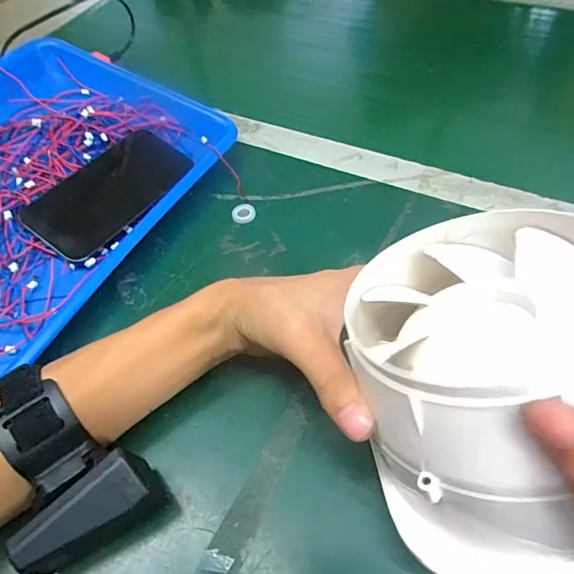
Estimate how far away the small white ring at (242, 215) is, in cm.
38.1
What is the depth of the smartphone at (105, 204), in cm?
39.0
